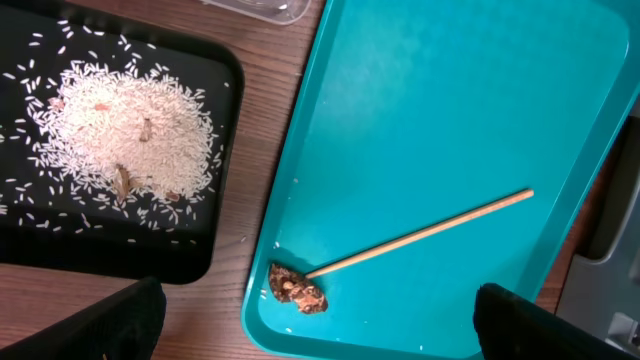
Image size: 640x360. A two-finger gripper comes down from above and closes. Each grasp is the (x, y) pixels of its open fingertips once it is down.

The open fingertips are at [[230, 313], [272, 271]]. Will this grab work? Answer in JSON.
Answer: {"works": false, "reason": "slips"}

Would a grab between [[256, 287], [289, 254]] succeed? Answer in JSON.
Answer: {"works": false, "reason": "slips"}

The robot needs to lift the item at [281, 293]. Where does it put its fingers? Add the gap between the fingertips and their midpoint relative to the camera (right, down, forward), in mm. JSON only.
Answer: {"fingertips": [[279, 306], [316, 269]], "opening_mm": 52, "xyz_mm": [-22, 103, 310]}

